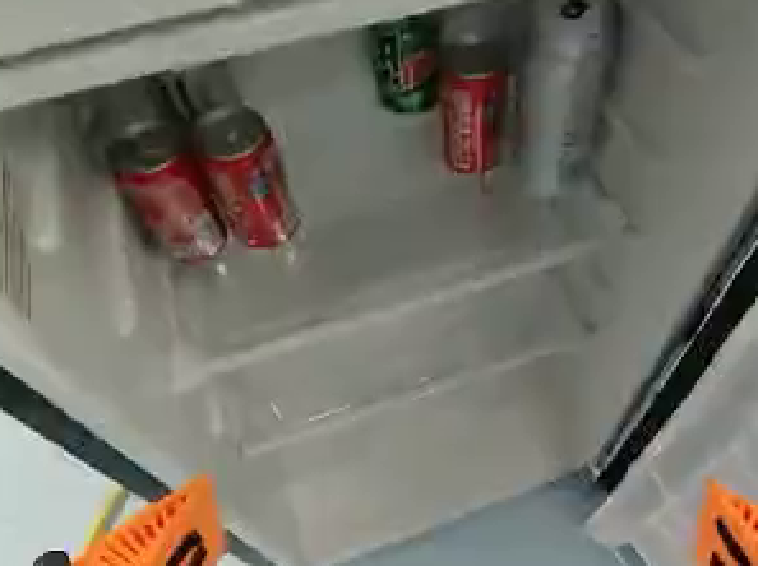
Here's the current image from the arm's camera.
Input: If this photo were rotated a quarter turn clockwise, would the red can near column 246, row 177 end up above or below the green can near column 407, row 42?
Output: above
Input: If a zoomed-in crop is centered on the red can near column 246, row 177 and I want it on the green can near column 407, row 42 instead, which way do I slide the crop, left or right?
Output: right
